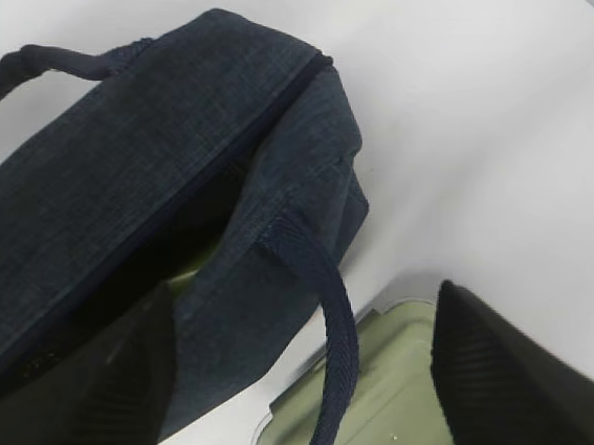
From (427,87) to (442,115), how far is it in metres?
0.03

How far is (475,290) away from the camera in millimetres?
352

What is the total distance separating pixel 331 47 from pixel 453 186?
0.461ft

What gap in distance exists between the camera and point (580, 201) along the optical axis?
0.36 metres

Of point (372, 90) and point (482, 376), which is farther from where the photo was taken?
point (372, 90)

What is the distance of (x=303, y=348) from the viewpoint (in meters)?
0.34

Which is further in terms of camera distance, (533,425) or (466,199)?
(466,199)

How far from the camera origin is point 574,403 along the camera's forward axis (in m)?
0.07

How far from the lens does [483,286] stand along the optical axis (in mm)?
352

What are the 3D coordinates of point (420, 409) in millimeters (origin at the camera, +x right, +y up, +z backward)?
(68, -104, -286)

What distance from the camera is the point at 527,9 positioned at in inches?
15.36

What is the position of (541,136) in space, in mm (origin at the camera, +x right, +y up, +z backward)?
(177, 62, -369)

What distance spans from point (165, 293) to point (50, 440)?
0.05 m

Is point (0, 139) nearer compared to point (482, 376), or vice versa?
point (482, 376)

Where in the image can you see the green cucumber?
(188,277)

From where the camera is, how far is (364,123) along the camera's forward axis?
0.38 meters

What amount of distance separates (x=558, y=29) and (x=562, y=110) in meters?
0.07

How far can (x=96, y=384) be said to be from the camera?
79 millimetres
